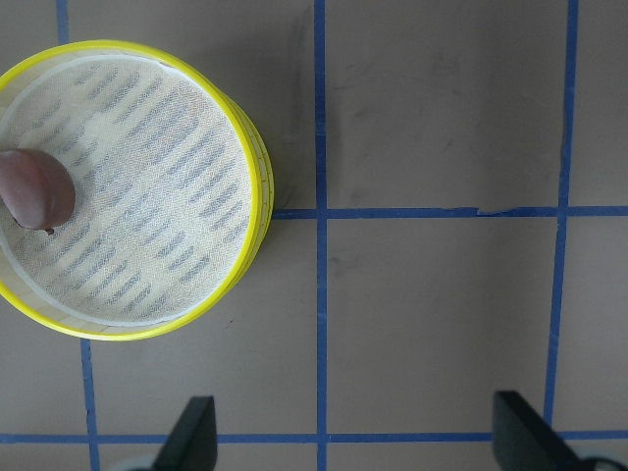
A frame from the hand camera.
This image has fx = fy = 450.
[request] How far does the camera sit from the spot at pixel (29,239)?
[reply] 36.2 cm
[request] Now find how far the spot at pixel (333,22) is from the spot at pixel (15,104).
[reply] 27.4 cm
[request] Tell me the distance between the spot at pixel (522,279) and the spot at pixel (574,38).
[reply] 23.4 cm
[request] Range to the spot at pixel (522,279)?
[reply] 45.5 cm
